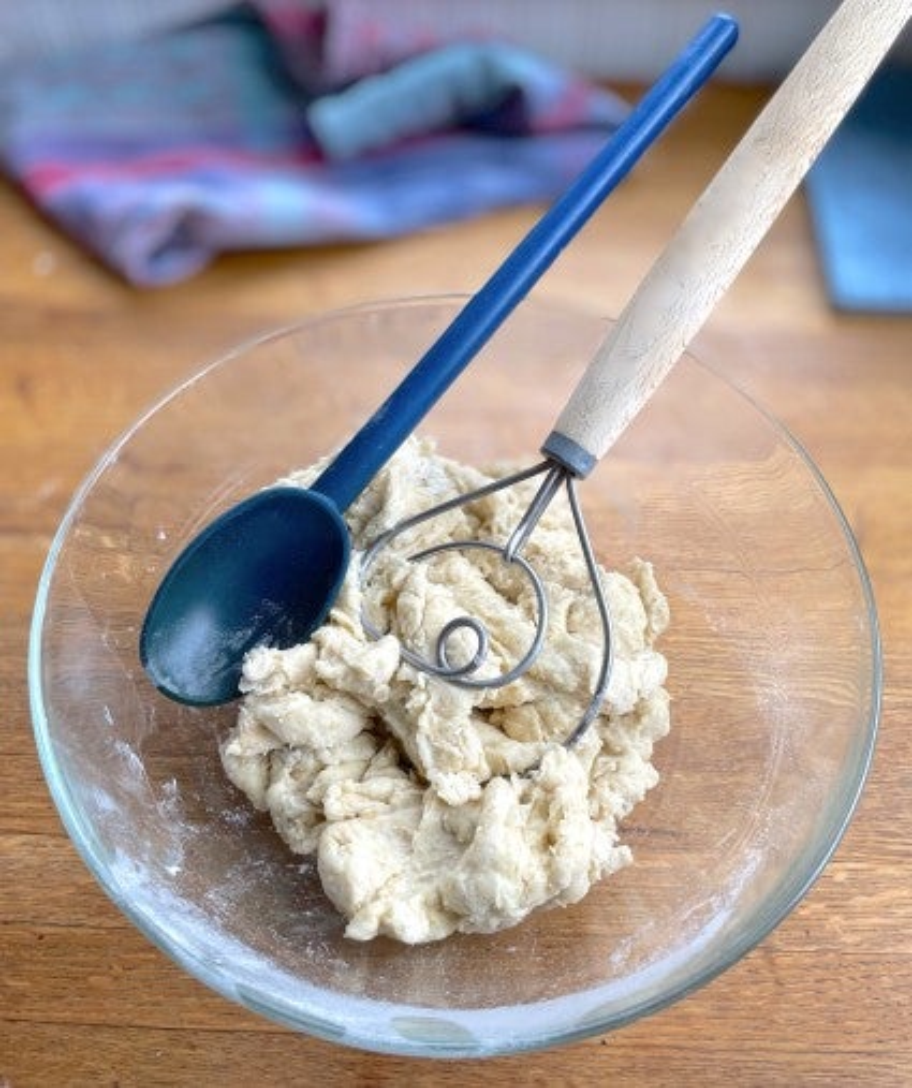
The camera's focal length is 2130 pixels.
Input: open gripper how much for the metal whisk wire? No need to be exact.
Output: Just about 72 mm.
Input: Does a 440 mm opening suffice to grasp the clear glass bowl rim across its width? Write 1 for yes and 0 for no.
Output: 1
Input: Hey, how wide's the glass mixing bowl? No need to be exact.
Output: roughly 266 mm
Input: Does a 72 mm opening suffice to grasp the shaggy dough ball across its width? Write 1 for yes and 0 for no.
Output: 0
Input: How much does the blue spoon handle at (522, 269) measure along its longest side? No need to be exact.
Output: Estimated 194 mm.
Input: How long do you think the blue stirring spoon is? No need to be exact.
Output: Best guess, 270 mm.
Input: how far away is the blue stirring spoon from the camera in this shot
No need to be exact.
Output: Estimated at 651 mm.
